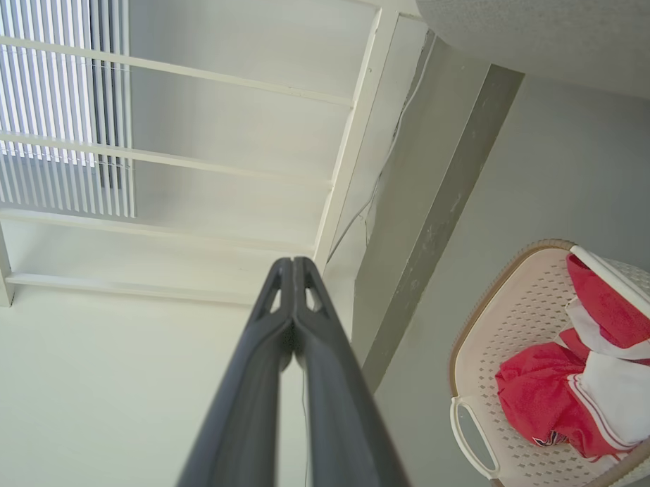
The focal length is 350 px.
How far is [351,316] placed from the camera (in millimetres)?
1129

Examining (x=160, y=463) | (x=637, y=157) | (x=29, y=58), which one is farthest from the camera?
(x=160, y=463)

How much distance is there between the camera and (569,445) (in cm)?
47.0

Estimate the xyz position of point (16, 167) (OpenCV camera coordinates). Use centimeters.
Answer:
(-80.5, -20.1, 79.5)

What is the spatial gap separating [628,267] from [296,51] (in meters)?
0.852

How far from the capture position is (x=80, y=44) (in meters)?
0.671

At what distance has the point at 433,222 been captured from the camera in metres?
0.790

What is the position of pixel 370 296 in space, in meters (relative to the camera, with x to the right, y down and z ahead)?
(0.130, 0.153, 1.013)

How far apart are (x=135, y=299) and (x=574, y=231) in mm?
1013

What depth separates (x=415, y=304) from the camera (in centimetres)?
90.5

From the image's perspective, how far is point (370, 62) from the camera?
72.4cm

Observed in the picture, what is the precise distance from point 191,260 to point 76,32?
63.4 cm

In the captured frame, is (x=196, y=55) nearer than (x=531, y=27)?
No

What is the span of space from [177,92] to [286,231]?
53.1cm

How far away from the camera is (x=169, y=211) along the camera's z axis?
3.432ft

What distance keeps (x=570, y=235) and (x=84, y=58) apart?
0.953m

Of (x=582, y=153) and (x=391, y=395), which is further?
(x=391, y=395)

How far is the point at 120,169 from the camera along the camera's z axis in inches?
34.00

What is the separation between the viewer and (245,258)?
1070 millimetres

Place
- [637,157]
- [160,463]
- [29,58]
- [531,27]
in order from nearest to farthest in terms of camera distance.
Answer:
[531,27] < [637,157] < [29,58] < [160,463]

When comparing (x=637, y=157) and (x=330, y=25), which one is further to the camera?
(x=330, y=25)

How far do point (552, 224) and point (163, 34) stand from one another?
96.1 cm

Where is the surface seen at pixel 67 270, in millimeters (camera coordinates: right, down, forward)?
(-741, 80, 905)
